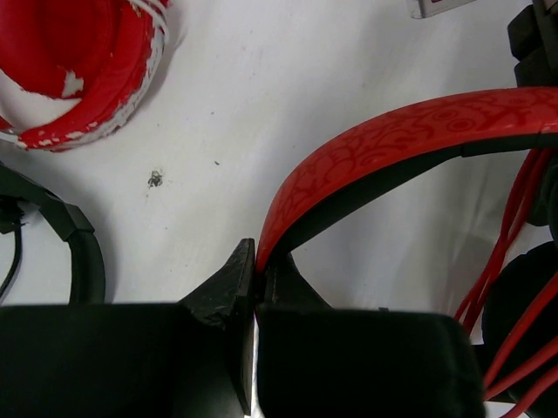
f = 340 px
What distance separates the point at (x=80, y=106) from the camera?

Roughly 20 centimeters

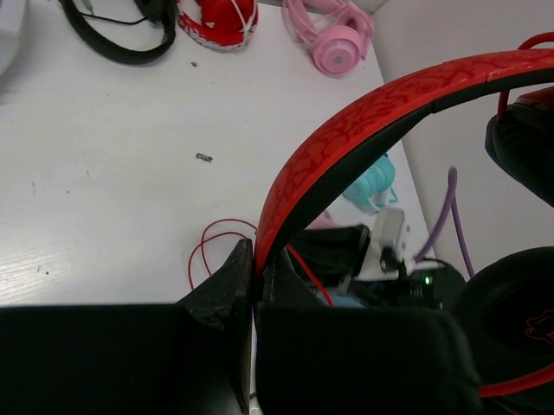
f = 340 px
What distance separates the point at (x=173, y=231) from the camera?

Roughly 51 centimeters

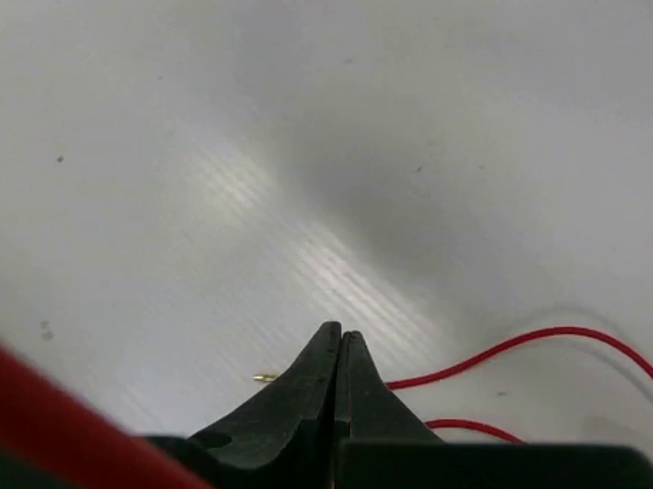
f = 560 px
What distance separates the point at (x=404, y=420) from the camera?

Roughly 9 centimeters

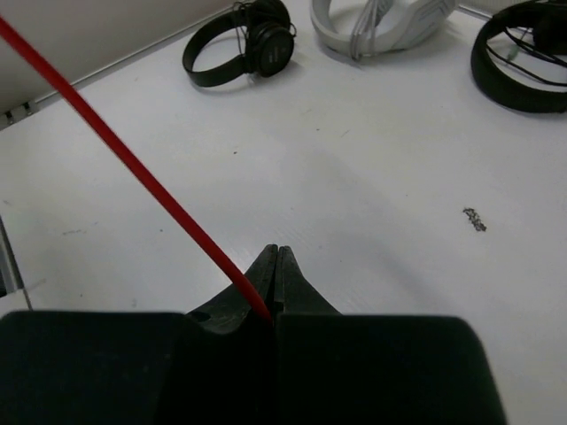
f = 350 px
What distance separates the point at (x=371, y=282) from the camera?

Roughly 31 centimeters

